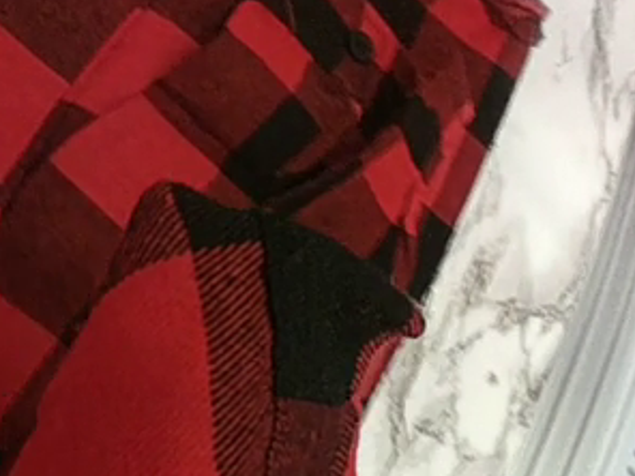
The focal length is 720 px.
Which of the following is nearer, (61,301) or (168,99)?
(61,301)

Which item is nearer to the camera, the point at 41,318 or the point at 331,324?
the point at 331,324

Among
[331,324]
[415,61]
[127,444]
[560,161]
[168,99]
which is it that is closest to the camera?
[127,444]

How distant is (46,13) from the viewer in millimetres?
200

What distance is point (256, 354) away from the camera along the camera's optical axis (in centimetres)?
9.6

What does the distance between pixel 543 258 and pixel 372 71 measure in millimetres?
132

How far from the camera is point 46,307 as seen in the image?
0.631 ft

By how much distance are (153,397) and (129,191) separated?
0.433 ft

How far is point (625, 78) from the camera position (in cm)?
39.4

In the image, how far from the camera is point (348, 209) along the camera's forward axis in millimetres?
251

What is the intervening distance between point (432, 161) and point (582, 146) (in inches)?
5.05

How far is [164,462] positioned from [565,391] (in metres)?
0.298

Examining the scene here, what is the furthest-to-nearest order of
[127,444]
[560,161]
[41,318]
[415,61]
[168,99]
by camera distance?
1. [560,161]
2. [415,61]
3. [168,99]
4. [41,318]
5. [127,444]

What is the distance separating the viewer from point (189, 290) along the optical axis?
0.094 metres

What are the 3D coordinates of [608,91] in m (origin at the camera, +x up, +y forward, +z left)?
(0.082, 0.380, -0.164)

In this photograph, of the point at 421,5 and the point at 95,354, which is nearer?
the point at 95,354

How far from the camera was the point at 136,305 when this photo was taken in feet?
0.307

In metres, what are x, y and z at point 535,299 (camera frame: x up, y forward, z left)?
(-0.027, 0.328, -0.102)

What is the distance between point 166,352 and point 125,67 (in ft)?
0.483

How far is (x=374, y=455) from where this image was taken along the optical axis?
267 millimetres

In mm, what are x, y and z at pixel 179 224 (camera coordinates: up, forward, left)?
(2, 99, 19)

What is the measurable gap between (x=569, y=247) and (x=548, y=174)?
0.037 metres

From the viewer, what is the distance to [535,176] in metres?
0.334
